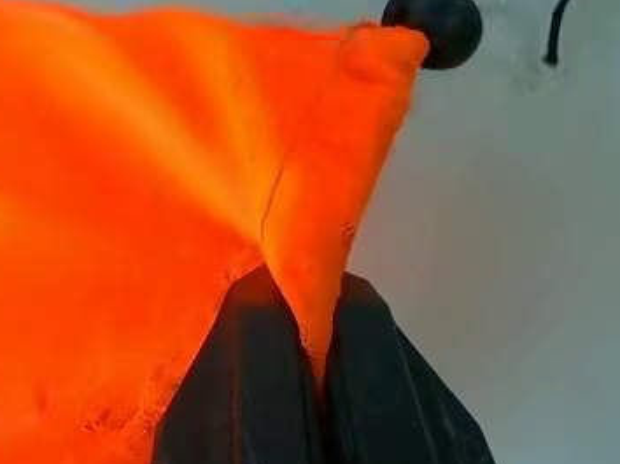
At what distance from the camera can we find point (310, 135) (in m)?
0.099

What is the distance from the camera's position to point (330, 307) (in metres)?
0.076

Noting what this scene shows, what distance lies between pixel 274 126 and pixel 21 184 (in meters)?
0.054

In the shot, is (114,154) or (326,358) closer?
(326,358)

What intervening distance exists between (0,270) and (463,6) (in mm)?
98

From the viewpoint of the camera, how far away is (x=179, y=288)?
0.106 m

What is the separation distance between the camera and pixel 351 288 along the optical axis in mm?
79

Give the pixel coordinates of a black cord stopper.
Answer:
[438,25]

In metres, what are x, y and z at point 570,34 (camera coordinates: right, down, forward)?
(0.062, -0.048, 0.175)

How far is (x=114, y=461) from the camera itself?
89mm

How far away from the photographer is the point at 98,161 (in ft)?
0.406

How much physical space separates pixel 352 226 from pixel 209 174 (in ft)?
0.107

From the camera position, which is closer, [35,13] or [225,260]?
[225,260]

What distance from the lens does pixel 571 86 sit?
16.5 cm

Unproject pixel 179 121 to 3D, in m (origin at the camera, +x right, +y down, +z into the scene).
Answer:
(-0.022, -0.019, 0.117)

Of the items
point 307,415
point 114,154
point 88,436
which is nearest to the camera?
point 307,415

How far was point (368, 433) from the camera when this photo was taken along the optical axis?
6.4 cm
